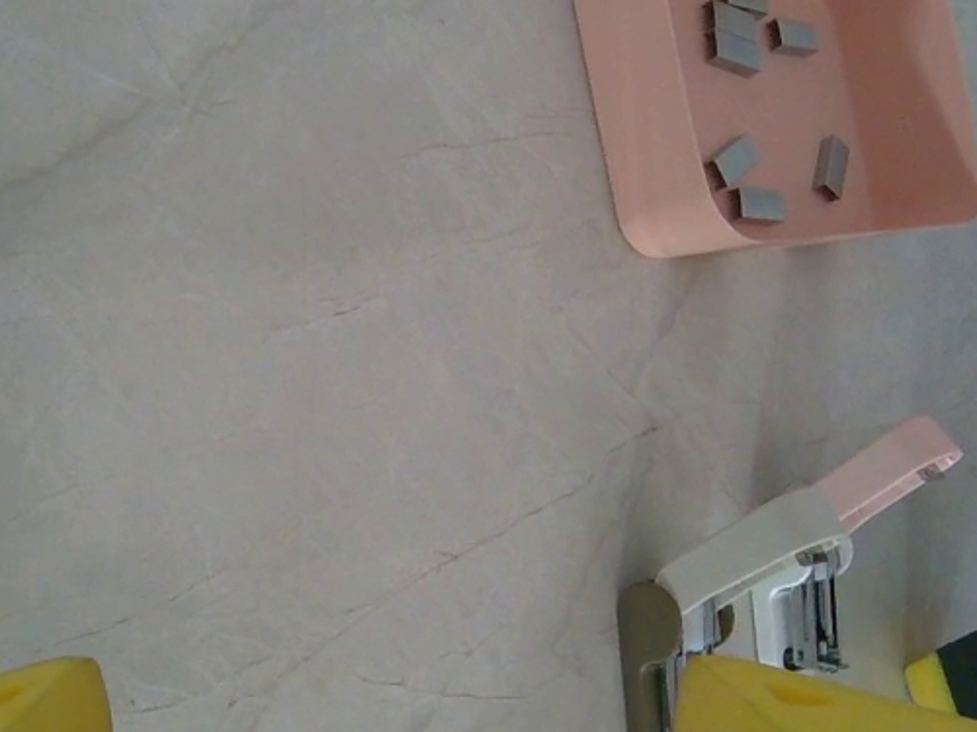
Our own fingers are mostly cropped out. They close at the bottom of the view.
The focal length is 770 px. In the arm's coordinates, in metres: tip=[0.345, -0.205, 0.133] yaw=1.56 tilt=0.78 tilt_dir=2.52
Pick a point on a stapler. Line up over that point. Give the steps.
Stapler: pixel (755, 567)
Spot straight below the gripper: (163, 616)
Offset right in the picture ≈ 0.152 m
Offset up in the picture ≈ 0.010 m
Picture right, in the arm's axes = (cos(yaw), sin(yaw)) = (cos(1.56), sin(1.56)) = (0.011, 1.000)
Picture up, in the arm's axes = (-sin(yaw), cos(yaw)) = (-1.000, 0.011)
Move = offset right × picture right + offset up × picture up = 0.152 × (0.011, 1.000) + 0.010 × (-1.000, 0.011) = (-0.008, 0.152) m
New position = tip + move = (0.345, -0.205) + (-0.008, 0.152) = (0.337, -0.053) m
Distance to move = √((-0.008)² + 0.152²) = 0.152 m
Lined up already (within 0.02 m)? 0.152 ≥ 0.02, so no
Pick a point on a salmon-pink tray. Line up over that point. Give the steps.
Salmon-pink tray: pixel (632, 133)
Spot straight below the gripper: (163, 616)
Offset right in the picture ≈ 0.145 m
Offset up in the picture ≈ 0.155 m
Picture right, in the arm's axes = (cos(yaw), sin(yaw)) = (cos(1.56), sin(1.56)) = (0.011, 1.000)
Picture up, in the arm's axes = (-sin(yaw), cos(yaw)) = (-1.000, 0.011)
Move = offset right × picture right + offset up × picture up = 0.145 × (0.011, 1.000) + 0.155 × (-1.000, 0.011) = (-0.153, 0.147) m
New position = tip + move = (0.345, -0.205) + (-0.153, 0.147) = (0.192, -0.058) m
Distance to move = √((-0.153)² + 0.147²) = 0.212 m
Lined up already (within 0.02 m)? 0.212 ≥ 0.02, so no
